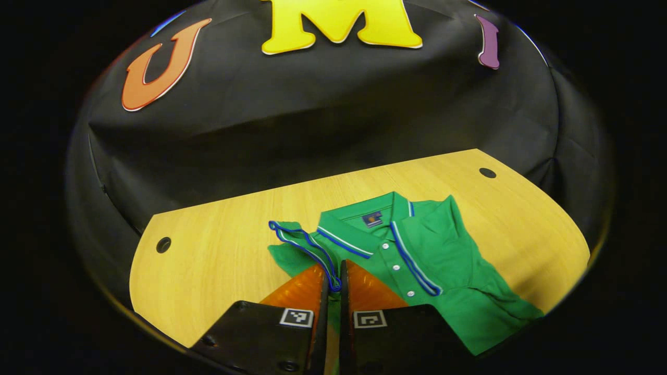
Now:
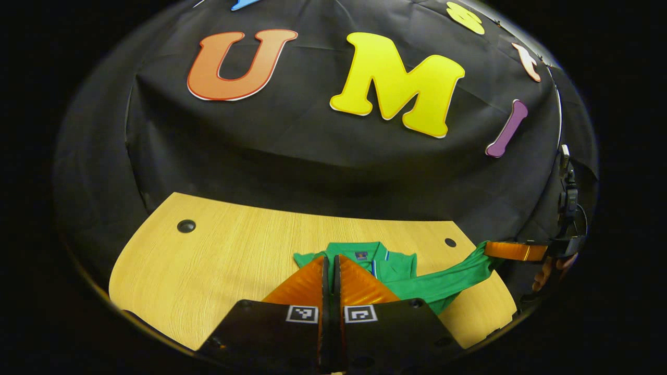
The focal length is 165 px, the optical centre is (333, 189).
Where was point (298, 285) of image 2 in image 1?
on the gripper
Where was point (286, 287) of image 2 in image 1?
on the gripper
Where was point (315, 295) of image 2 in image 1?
on the gripper
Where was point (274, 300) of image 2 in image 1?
on the gripper
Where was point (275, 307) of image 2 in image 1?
on the gripper
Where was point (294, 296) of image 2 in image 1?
on the gripper
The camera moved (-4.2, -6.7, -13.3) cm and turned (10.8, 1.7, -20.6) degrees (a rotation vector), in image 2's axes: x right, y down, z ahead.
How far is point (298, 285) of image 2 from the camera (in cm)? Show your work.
In image 1: it moves with the camera, so can't triangulate
Depth ≈ 9.1 cm
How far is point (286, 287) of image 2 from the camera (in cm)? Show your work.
In image 1: it moves with the camera, so can't triangulate
Depth ≈ 8.7 cm
